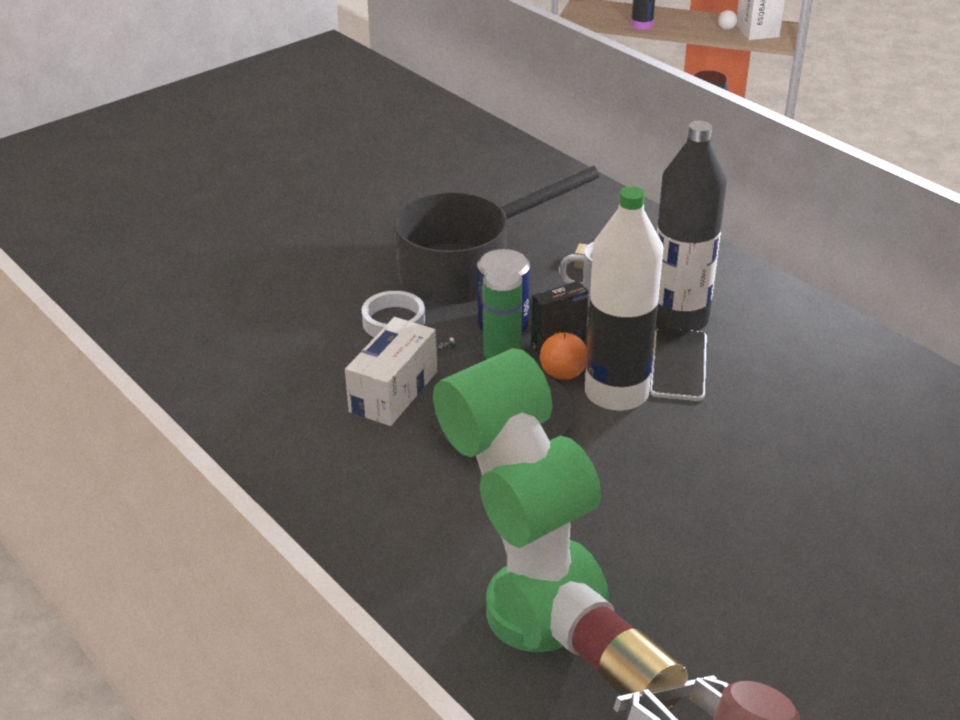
the pot at pixel 460,231 camera depth: 6.6 ft
front-most of the phone at pixel 679,364, the surface at 794,673: the surface at 794,673
viewer distance to the surface at 545,584: 4.4 ft
dist the phone at pixel 679,364 to the pot at pixel 460,231: 1.5 ft
straight-line distance the surface at 714,236 to the surface at 545,584: 2.1 ft
camera depth of the bottle at pixel 690,231: 5.7 ft
the surface at 530,395 → the bottle at pixel 690,231 length: 1.8 ft
sensor-to-surface at 714,236 distance: 5.7 ft
